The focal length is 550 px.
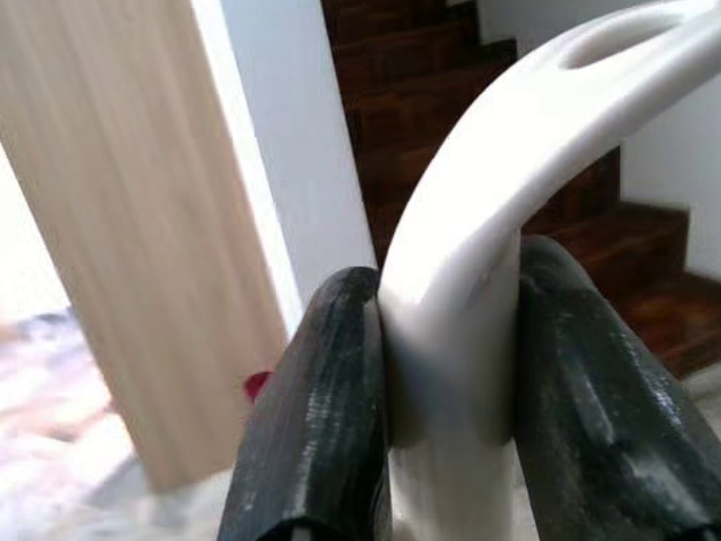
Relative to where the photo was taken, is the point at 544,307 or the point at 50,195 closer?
the point at 544,307

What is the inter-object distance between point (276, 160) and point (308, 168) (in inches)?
2.10

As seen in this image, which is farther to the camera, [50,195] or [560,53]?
[50,195]

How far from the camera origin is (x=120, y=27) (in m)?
1.078

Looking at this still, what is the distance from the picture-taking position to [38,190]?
3.659 feet

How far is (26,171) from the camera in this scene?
1099 mm

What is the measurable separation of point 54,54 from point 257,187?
19.90 inches

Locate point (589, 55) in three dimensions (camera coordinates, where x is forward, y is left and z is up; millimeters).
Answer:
(68, -29, 27)

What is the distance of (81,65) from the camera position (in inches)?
42.65

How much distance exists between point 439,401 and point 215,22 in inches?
37.03

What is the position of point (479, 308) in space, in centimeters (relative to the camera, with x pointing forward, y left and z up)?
(6.9, -1.5, -0.5)

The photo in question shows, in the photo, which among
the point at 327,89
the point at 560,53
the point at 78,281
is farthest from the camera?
the point at 78,281

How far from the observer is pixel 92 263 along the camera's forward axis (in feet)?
3.909

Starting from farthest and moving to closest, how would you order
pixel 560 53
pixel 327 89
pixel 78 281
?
pixel 78 281 → pixel 327 89 → pixel 560 53

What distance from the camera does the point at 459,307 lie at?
68 mm

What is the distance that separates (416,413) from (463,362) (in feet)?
0.037

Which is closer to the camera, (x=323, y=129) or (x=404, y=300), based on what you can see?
(x=404, y=300)

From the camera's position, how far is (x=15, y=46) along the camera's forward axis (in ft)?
3.427

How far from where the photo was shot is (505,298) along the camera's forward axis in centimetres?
7.1

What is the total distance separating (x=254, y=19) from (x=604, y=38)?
87.1 cm

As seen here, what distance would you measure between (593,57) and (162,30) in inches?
47.42

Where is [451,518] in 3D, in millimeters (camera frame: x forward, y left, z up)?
(89, -15, -41)

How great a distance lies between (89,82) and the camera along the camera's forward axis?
109.1 cm
